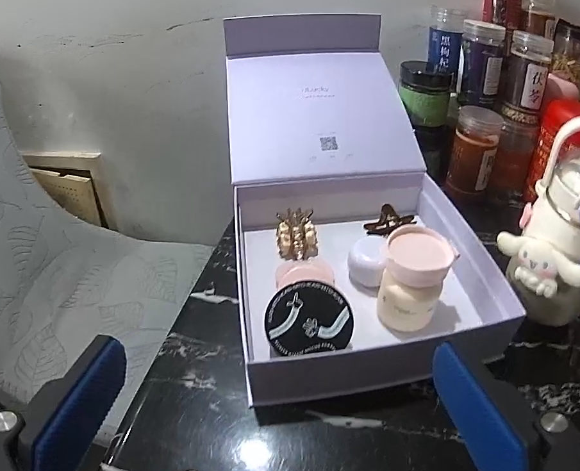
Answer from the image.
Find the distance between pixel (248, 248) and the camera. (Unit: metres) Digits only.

0.422

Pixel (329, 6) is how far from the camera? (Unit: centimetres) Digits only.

54.2

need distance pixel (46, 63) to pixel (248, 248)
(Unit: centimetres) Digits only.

69.8

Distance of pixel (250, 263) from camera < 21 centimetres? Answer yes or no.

No

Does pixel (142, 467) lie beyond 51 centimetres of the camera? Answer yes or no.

No

